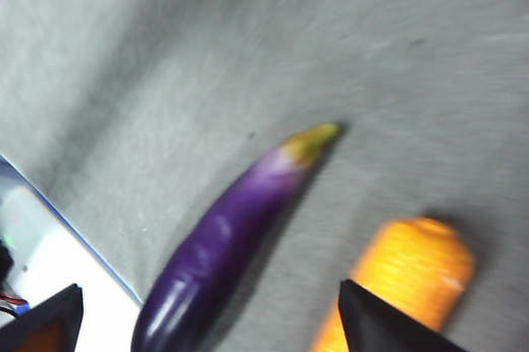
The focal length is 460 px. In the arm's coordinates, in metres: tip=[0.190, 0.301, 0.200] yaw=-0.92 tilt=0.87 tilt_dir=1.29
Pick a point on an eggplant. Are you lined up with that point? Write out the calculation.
Eggplant: pixel (223, 253)
Where the gripper would land if lowered straight down: (388, 312)
Offset right in the image ~ -0.085 m
Offset up in the image ~ 0.033 m
Image right, in the arm's axes = (cos(yaw), sin(yaw)) = (cos(-0.92), sin(-0.92)) = (0.606, -0.796)
Image up, in the arm's axes = (-sin(yaw), cos(yaw)) = (0.796, 0.606)
Move = offset right * image right + offset up * image up = -0.085 * (0.606, -0.796) + 0.033 * (0.796, 0.606) = (-0.025, 0.088) m
New position = tip + move = (0.190, 0.301) + (-0.025, 0.088) = (0.165, 0.389) m
Distance to move = sqrt((-0.025)**2 + 0.088**2) = 0.091 m
Lined up (within 0.02 m)? 0.091 >= 0.02, so no
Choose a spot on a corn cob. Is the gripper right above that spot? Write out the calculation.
Corn cob: pixel (414, 274)
Where the gripper would land if lowered straight down: (388, 312)
Offset right in the image ~ 0.023 m
Offset up in the image ~ 0.017 m
Image right, in the arm's axes = (cos(yaw), sin(yaw)) = (cos(-0.92), sin(-0.92)) = (0.606, -0.796)
Image up, in the arm's axes = (-sin(yaw), cos(yaw)) = (0.796, 0.606)
Move = offset right * image right + offset up * image up = 0.023 * (0.606, -0.796) + 0.017 * (0.796, 0.606) = (0.027, -0.008) m
New position = tip + move = (0.190, 0.301) + (0.027, -0.008) = (0.217, 0.293) m
Distance to move = sqrt(0.027**2 + (-0.008)**2) = 0.028 m
Lined up (within 0.02 m)? 0.028 >= 0.02, so no
